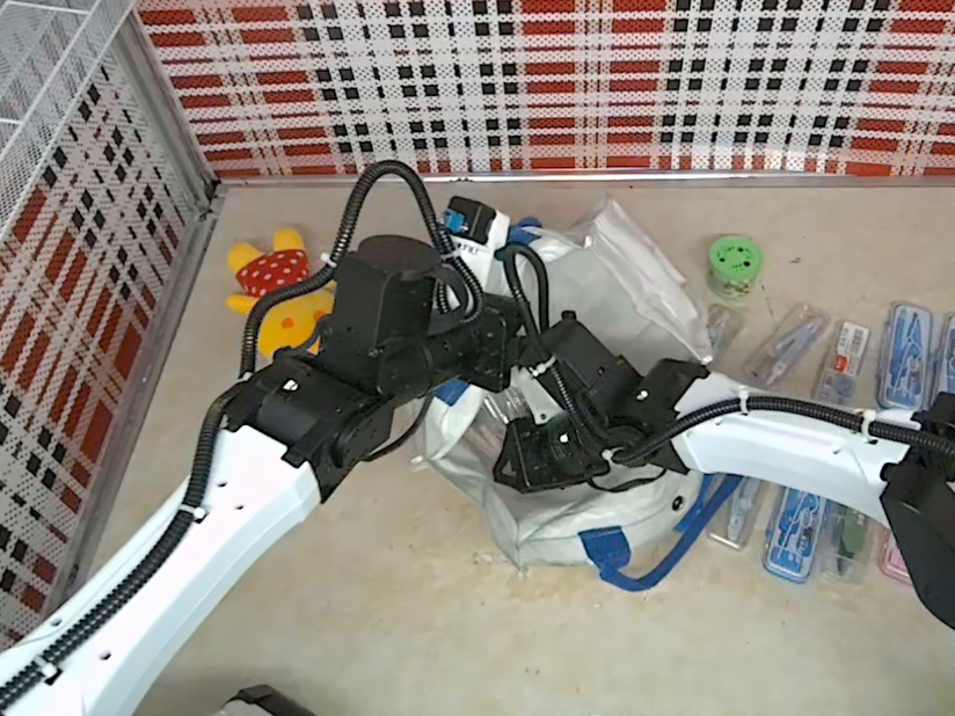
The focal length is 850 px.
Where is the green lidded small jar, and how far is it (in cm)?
(735, 260), 108.3 cm
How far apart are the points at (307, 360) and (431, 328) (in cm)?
9.5
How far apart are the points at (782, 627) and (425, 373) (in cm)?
48.0
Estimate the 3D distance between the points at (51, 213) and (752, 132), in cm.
90.5
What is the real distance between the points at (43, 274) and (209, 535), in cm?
59.5
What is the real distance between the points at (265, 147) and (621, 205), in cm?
61.4
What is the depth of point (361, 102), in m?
1.188
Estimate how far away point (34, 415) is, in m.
0.894
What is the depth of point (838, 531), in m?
0.889
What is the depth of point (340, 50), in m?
1.117
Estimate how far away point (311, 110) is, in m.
1.191
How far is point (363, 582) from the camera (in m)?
0.883
